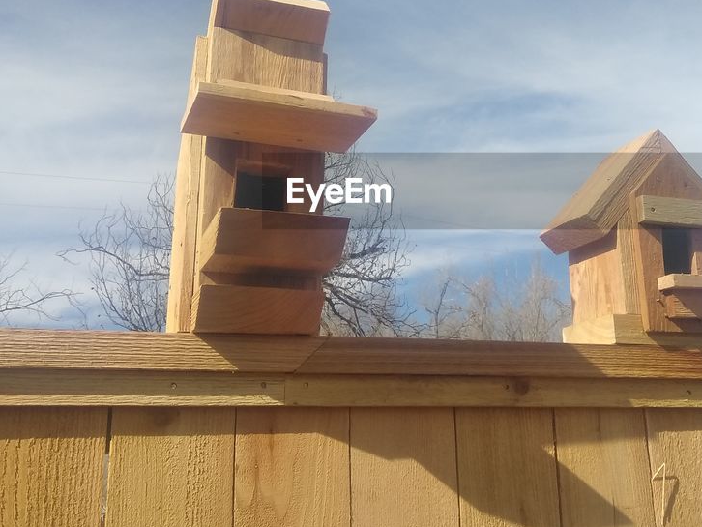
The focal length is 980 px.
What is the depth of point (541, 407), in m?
1.25
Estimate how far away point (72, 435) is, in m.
1.07
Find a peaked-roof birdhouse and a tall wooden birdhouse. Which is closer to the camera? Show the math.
Peaked-roof birdhouse: pixel (646, 248), depth ≈ 138.5 cm
Tall wooden birdhouse: pixel (256, 168), depth ≈ 121.4 cm
Depths: 121.4 < 138.5
Answer: tall wooden birdhouse
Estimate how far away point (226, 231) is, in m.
1.05
